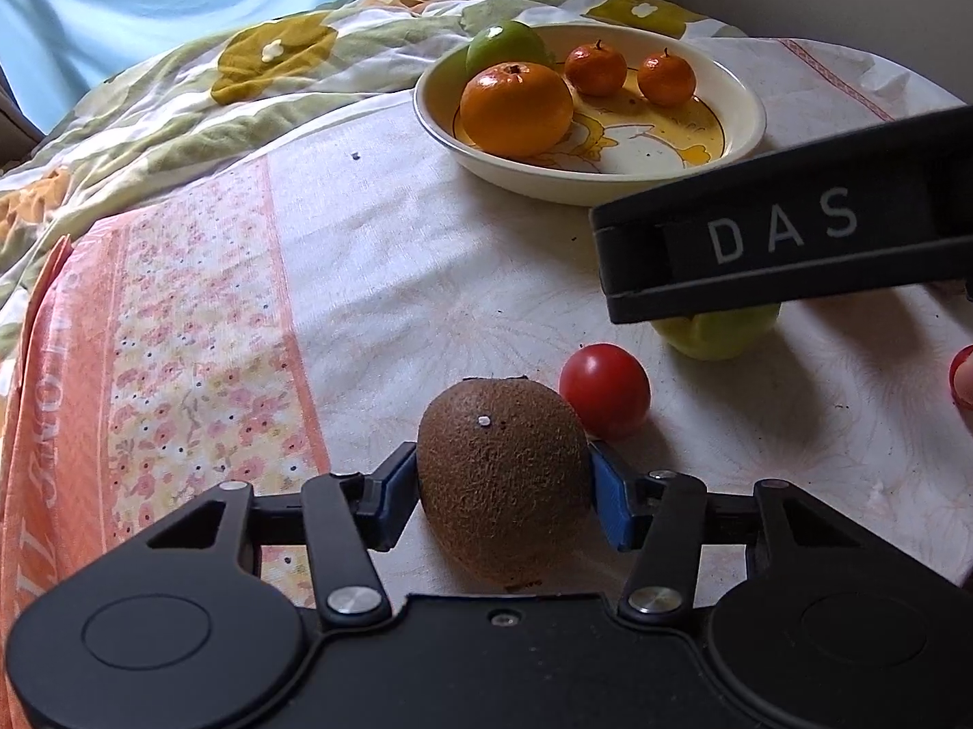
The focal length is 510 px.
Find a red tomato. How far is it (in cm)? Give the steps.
Pixel: (606, 383)
Edges: (579, 349), (636, 429)
Apparent size = √((636 - 579)² + (429 - 349)²) = 98 px
Physical size ≈ 3.3 cm
Depth = focal length × physical size / apparent size = 510 × 3.3 / 98 = 17.2 cm
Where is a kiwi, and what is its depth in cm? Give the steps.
Pixel: (503, 451)
Edges: (419, 483), (591, 483)
Apparent size = 591 - 419 = 172 px
Physical size ≈ 4.5 cm
Depth = focal length × physical size / apparent size = 510 × 4.5 / 172 = 13.3 cm
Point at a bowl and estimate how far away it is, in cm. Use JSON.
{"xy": [624, 146], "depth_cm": 26.8}
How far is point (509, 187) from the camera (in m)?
0.236
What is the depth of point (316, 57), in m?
0.725
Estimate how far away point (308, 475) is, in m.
0.173
